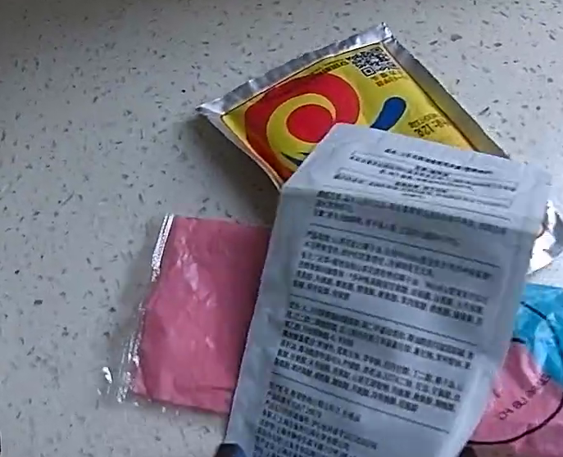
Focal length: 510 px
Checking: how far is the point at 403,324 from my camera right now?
10.3 centimetres

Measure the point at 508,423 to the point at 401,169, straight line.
6.5 centimetres

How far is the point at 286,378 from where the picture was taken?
11.4 centimetres

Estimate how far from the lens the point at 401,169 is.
11.9 centimetres

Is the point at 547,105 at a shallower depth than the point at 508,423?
no

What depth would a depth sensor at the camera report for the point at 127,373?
12.9 centimetres

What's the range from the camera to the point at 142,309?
13.5 centimetres

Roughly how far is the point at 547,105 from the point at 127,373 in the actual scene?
15.4 centimetres

